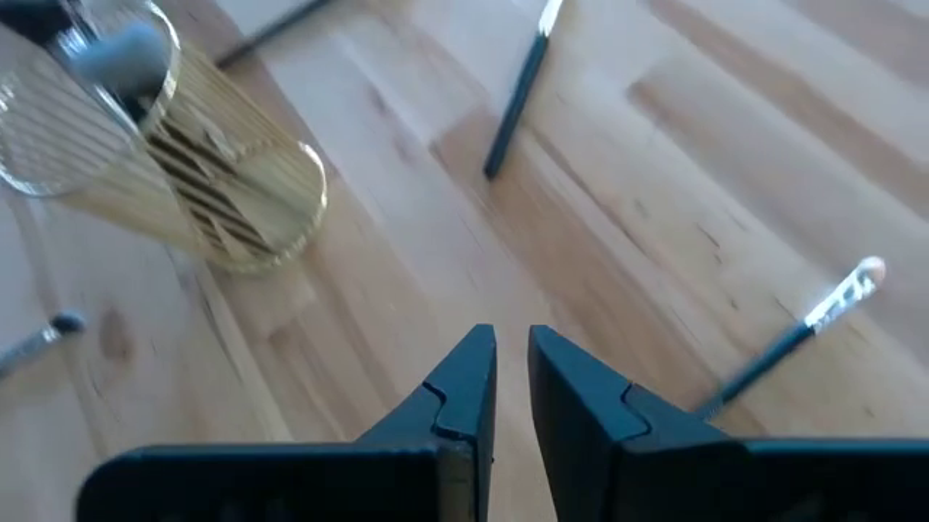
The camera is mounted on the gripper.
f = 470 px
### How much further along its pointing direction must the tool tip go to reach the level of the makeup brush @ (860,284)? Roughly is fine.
approx. 7 cm

